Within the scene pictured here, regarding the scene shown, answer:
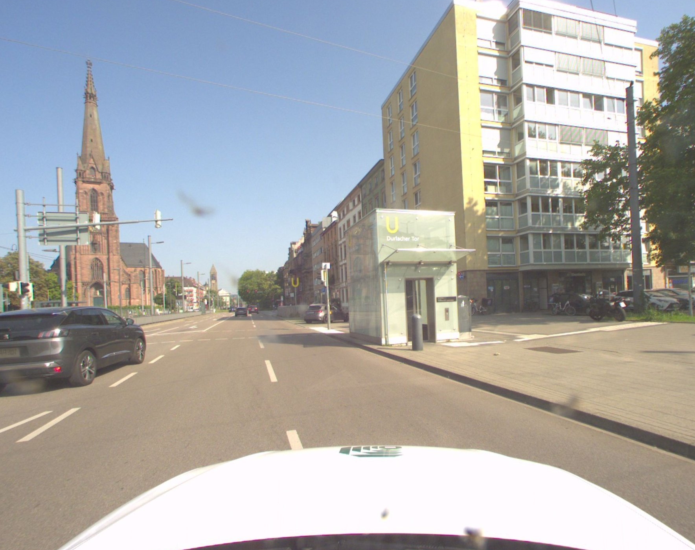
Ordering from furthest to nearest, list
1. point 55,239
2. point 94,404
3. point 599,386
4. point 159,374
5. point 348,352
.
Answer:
point 55,239 > point 348,352 > point 159,374 > point 94,404 > point 599,386

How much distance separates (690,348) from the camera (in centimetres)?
892

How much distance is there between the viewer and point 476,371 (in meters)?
7.40

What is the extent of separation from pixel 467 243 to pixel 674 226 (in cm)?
1288

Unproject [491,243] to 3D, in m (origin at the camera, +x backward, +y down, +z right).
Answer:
(-28.24, -2.24, 10.86)

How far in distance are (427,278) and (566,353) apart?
458 cm

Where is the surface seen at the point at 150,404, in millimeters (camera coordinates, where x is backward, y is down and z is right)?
(-6374, 2130, -3257)

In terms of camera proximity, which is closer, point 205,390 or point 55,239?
point 205,390

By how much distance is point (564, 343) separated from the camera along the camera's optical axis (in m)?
11.2

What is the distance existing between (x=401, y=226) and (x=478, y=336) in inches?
225

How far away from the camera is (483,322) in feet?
69.9

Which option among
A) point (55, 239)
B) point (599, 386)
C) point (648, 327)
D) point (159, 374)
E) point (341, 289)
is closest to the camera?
point (599, 386)

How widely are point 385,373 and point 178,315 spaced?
51.6 meters

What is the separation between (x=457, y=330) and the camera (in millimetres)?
12534

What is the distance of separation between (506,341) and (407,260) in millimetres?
4502

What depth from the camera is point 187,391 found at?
712cm

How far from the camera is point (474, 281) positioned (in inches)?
1078

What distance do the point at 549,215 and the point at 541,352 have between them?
21.4 meters

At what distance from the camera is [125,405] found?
6334 millimetres

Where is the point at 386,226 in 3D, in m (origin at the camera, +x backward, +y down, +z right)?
(-12.04, -1.48, 1.26)

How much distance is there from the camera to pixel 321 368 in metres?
9.08

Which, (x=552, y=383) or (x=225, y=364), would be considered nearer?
(x=552, y=383)
